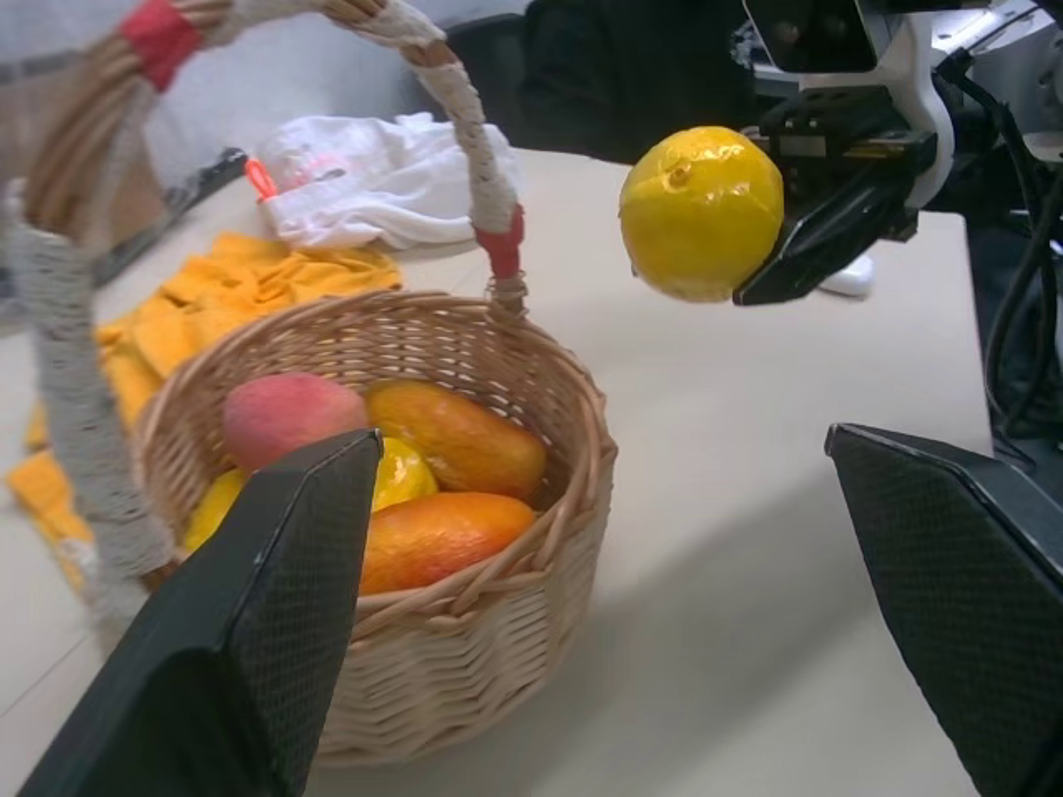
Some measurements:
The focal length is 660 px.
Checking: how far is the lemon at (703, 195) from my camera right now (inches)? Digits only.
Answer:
7.8
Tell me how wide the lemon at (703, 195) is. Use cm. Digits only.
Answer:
5.3
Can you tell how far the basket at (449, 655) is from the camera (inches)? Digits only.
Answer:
8.7
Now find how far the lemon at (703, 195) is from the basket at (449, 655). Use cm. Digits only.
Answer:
17.1
